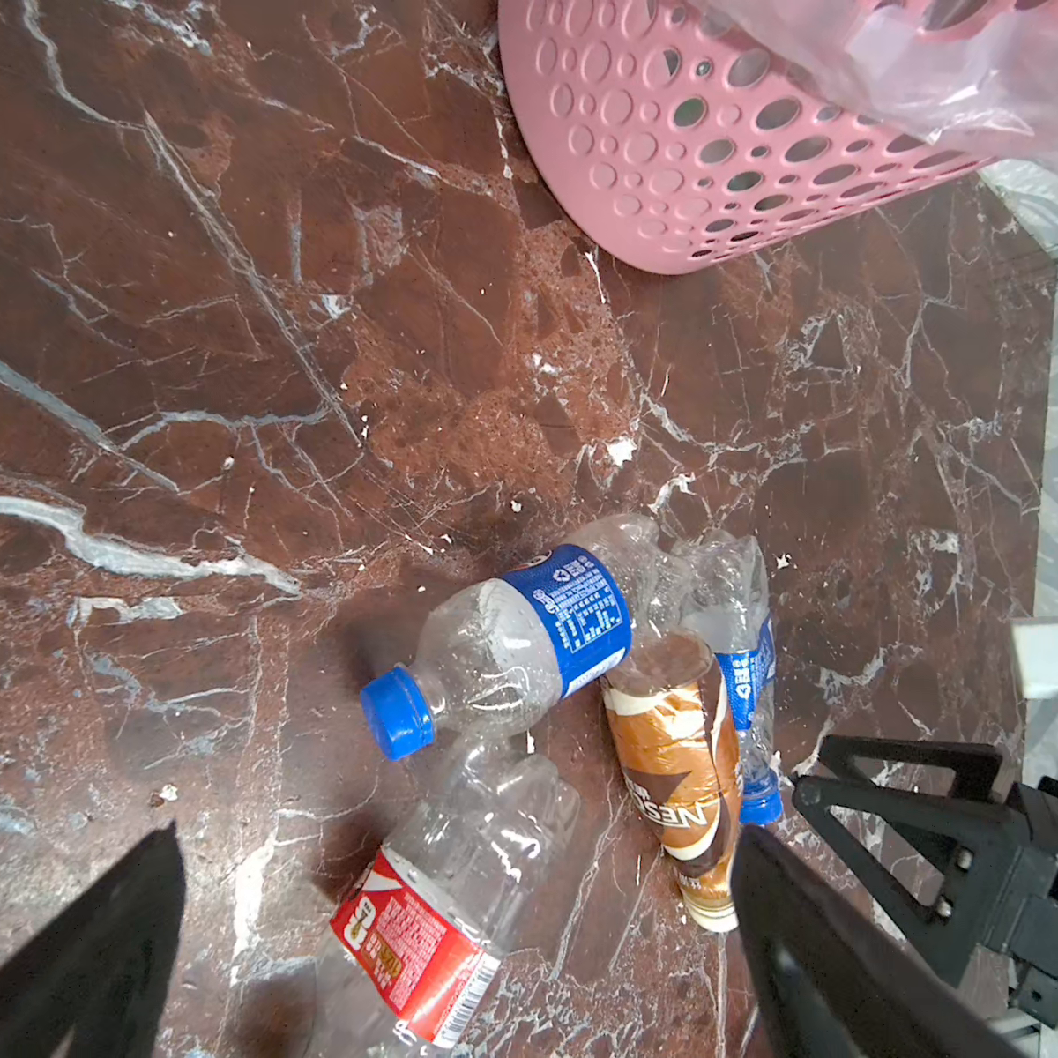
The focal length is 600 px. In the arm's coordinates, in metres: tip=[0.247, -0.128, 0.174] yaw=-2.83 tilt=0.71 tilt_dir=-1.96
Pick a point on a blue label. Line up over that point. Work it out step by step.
Blue label: at (568, 585)
Spot straight below the gripper: (250, 686)
Error right in the picture ≈ 0.119 m
Error up in the picture ≈ 0.036 m
Picture right, in the arm's axes = (cos(yaw), sin(yaw)) = (cos(-2.83), sin(-2.83)) = (-0.952, -0.307)
Picture up, in the arm's axes = (-sin(yaw), cos(yaw)) = (0.307, -0.952)
Move = error right · picture right + error up · picture up = 0.119 · (-0.952, -0.307) + 0.036 · (0.307, -0.952) = (-0.102, -0.071) m
New position = tip + move = (0.247, -0.128) + (-0.102, -0.071) = (0.145, -0.199) m
Distance to move = √((-0.102)² + (-0.071)²) = 0.124 m
Lined up before the move (within 0.02 m)? 0.124 ≥ 0.02, so no
